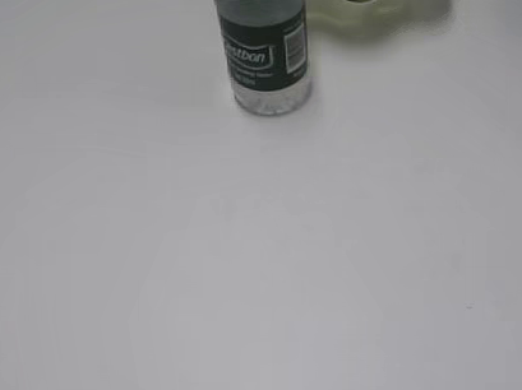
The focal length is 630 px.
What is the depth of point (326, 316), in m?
0.375
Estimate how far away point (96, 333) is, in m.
0.368
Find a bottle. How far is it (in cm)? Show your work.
Location: (261, 26)
Edge pixels: (228, 56), (307, 50)
Apparent size = sqrt((307 - 228)^2 + (56 - 50)^2) = 79 px
True size ≈ 5.3 cm
Depth = focal length * true size / apparent size = 630 * 5.3 / 79 = 42.3 cm
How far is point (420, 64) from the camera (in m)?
0.494
